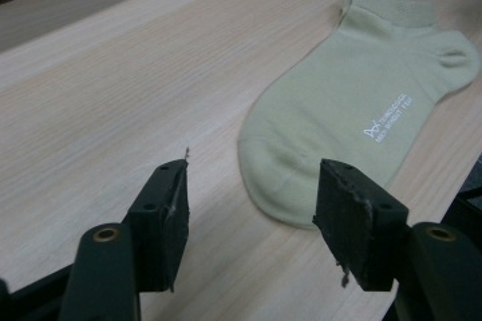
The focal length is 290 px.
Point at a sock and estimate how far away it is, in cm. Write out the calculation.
Location: (343, 110)
Edge pixels: (300, 61), (402, 160)
Size in the image = sqrt((402 - 300)^2 + (160 - 61)^2) = 142 px
Physical size ≈ 8.2 cm
Depth = focal length * physical size / size in the image = 290 * 8.2 / 142 = 16.7 cm
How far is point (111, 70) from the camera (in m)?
0.15
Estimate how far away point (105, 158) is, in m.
0.13
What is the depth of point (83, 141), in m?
0.13
